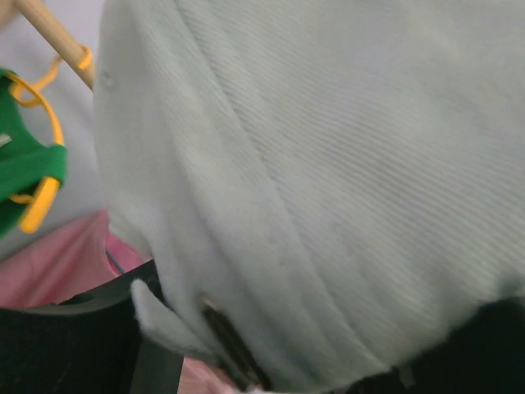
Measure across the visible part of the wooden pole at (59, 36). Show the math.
Physical size ≈ 2.9 cm
Opposite edges: (50, 45), (67, 30)
Size in the image = √((67 − 50)² + (45 − 30)²) = 23 px
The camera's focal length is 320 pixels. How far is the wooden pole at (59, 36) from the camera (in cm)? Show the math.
Depth = focal length × physical size ÷ size in the image = 320 × 2.9 ÷ 23 = 40.3 cm
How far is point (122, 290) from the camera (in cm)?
8.3
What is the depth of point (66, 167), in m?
0.322
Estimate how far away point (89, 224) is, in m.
0.529
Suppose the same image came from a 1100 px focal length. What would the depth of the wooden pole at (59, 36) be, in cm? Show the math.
Depth = focal length × physical size ÷ size in the image = 1100 × 2.9 ÷ 23 = 138.7 cm
